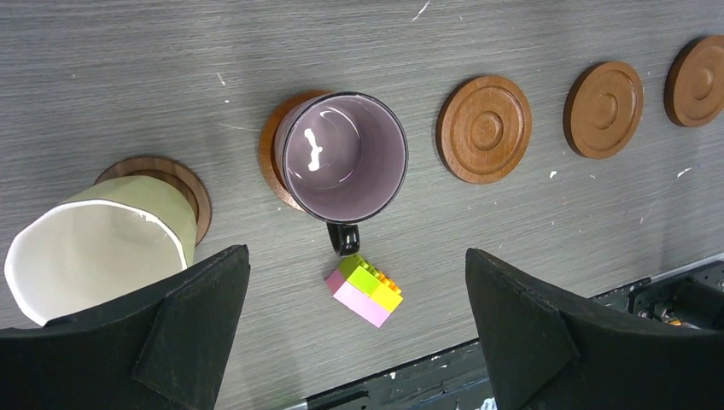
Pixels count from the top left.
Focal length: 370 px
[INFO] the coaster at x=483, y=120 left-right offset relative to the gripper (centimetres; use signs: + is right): +13
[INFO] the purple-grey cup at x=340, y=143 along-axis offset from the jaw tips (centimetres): 18
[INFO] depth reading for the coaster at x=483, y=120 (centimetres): 38
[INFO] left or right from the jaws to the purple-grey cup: left
